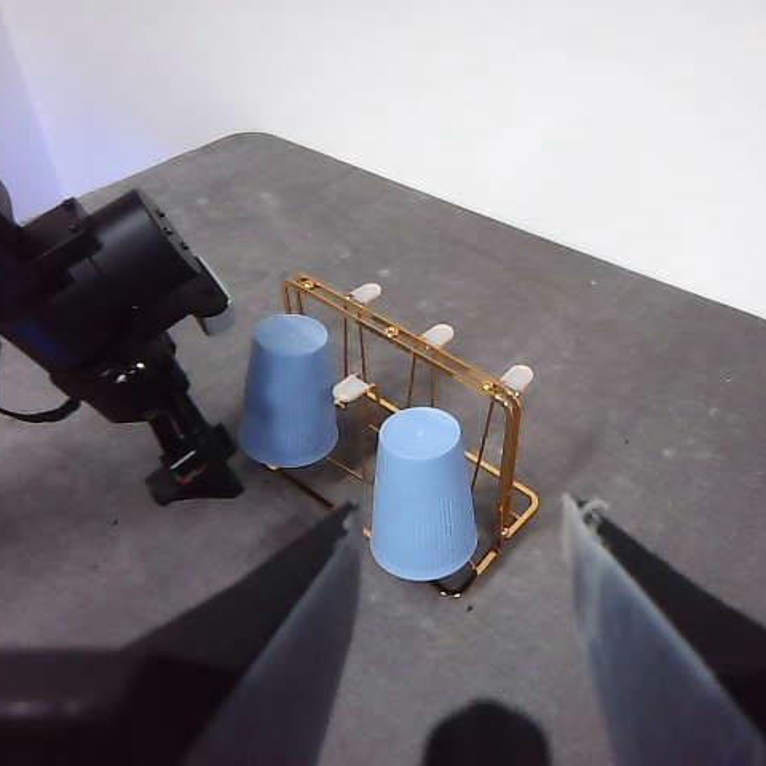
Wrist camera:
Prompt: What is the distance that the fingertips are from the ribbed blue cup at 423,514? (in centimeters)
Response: 36.1

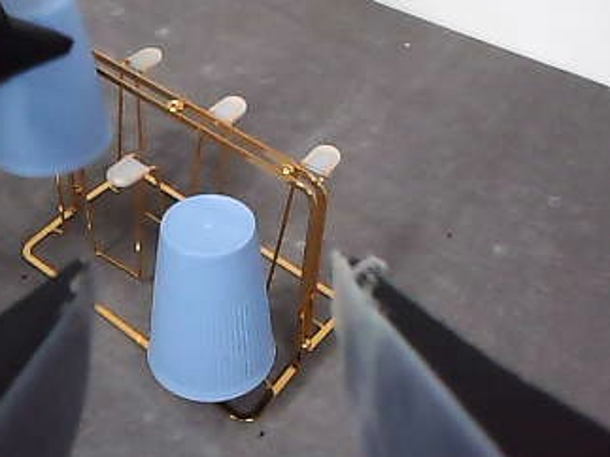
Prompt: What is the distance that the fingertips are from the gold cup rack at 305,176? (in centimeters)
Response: 36.6

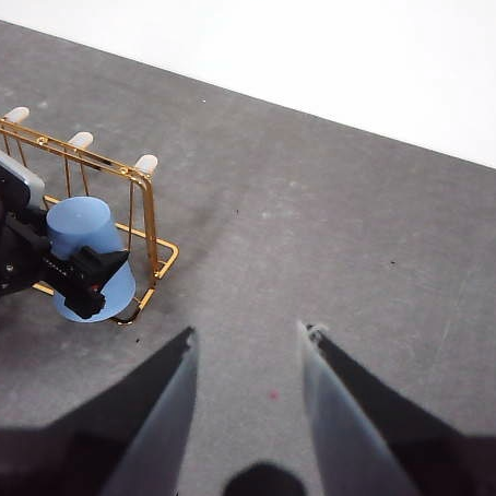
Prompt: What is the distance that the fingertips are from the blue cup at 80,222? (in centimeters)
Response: 33.7

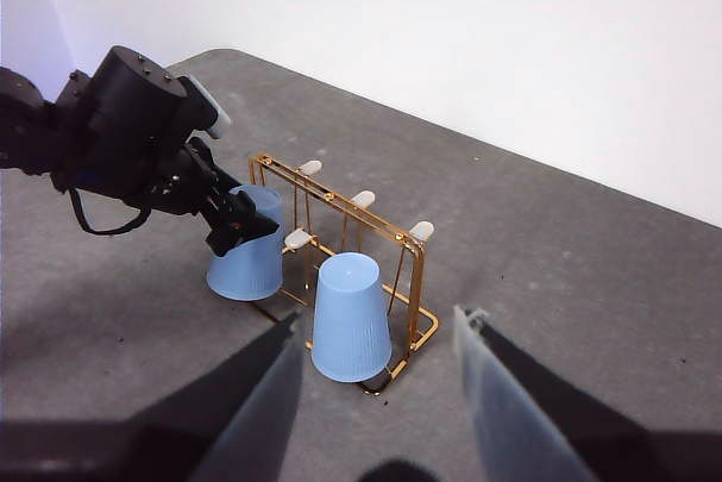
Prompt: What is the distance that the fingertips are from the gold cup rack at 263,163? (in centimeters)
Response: 43.4

